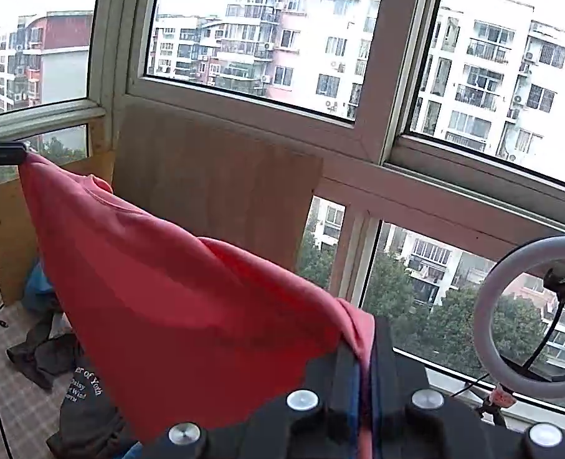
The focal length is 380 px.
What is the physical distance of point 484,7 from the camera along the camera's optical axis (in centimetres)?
52.5

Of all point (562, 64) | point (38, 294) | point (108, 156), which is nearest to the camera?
point (562, 64)

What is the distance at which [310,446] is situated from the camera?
0.246ft

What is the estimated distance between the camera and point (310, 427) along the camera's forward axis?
81mm

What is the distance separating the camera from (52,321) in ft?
2.257

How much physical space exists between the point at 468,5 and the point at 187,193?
646 mm

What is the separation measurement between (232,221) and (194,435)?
66.3cm

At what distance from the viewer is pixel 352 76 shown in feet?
2.183

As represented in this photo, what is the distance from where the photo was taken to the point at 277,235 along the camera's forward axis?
2.306 feet

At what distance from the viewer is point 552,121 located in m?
0.525

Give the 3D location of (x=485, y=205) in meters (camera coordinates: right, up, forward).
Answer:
(0.322, 0.039, 0.550)

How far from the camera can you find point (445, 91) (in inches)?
23.95

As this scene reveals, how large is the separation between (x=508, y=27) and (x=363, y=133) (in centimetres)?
33.2

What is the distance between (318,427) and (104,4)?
1108mm

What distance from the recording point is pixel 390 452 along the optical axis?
70mm

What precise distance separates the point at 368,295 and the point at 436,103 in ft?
1.427

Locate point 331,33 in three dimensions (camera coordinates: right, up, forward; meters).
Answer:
(0.078, 0.372, 0.661)

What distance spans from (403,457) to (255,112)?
0.702m

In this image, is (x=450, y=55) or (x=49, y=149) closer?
(x=450, y=55)

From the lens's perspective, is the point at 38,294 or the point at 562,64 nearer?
the point at 562,64

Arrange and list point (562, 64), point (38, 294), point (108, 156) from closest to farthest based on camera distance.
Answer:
point (562, 64) < point (38, 294) < point (108, 156)

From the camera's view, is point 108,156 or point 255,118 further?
point 108,156

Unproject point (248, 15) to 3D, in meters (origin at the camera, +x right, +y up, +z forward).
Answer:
(-0.092, 0.453, 0.731)
